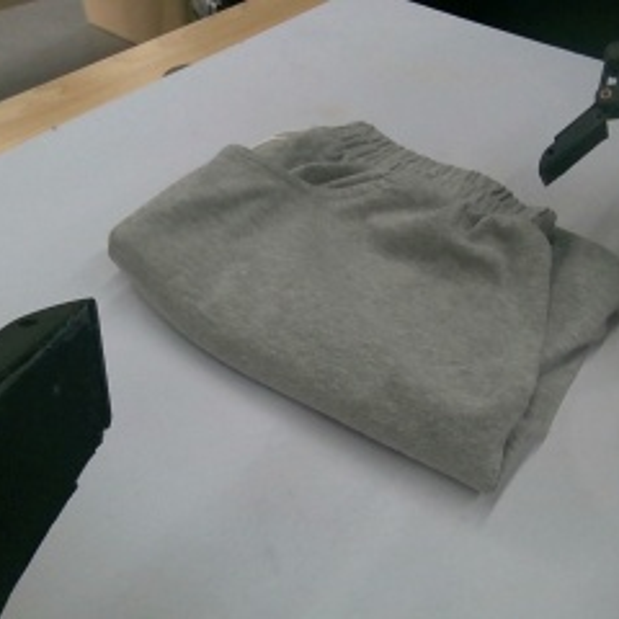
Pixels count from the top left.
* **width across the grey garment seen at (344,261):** 22.3 centimetres.
